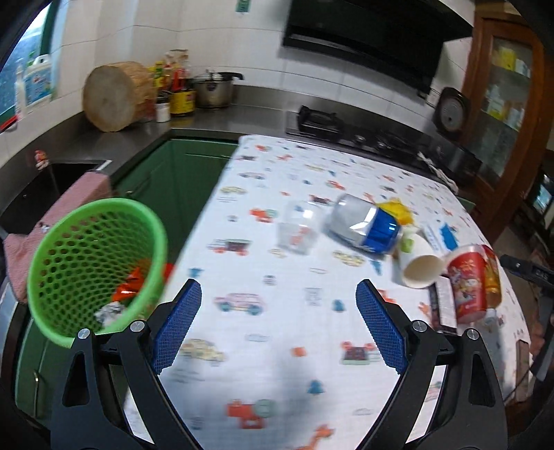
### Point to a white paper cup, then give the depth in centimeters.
x=421, y=267, 25.8 centimetres

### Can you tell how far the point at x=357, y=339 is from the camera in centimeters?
21.2

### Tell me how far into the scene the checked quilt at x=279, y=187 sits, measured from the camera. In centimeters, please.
checked quilt not found

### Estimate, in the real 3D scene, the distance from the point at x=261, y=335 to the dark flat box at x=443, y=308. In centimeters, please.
26.3

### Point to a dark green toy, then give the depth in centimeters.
not in the image

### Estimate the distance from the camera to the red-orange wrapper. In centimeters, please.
35.6

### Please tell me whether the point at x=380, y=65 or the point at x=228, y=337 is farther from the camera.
point at x=380, y=65

